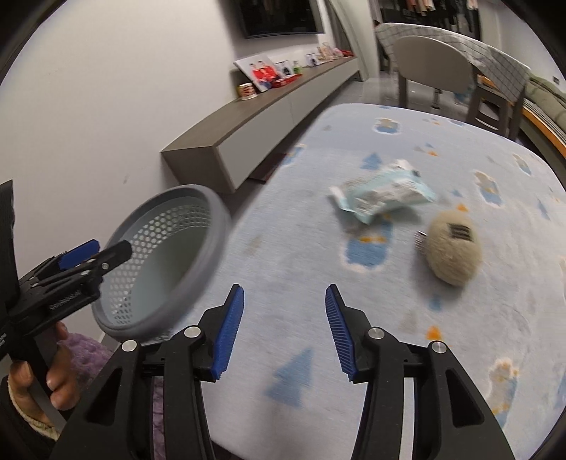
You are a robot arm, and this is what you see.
does the basket near (216, 226) sit further than 50 cm away from the lens
Answer in JSON. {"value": false}
Is the crumpled pale-green wrapper near (382, 196) located more distant from the camera compared to the beige fuzzy ball near (453, 253)? Answer in JSON. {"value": true}
Quick one: depth of the light-blue tablecloth near (286, 318), in centimeters? Roughly is fine. Answer in JSON. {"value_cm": 19}
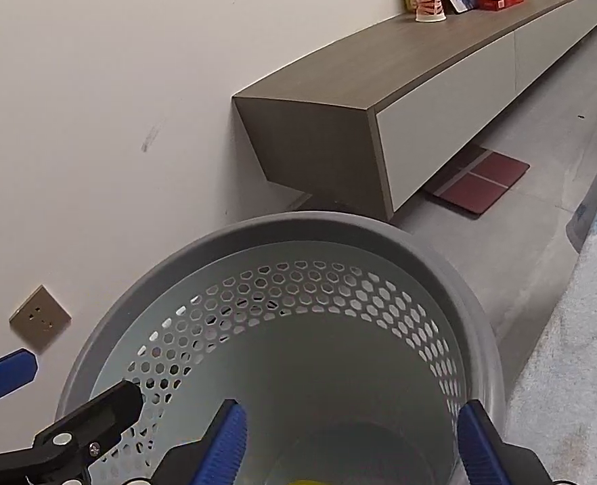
does the point at (277, 257) sit further than 41 cm away from the lens
Answer in JSON. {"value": false}
Is the point at (390, 132) located more distant from the camera compared to the point at (295, 302)? Answer in JSON. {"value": true}
Quick one: depth of the point at (373, 482), in centimeters? Roughly is fine. Answer in JSON. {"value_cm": 36}
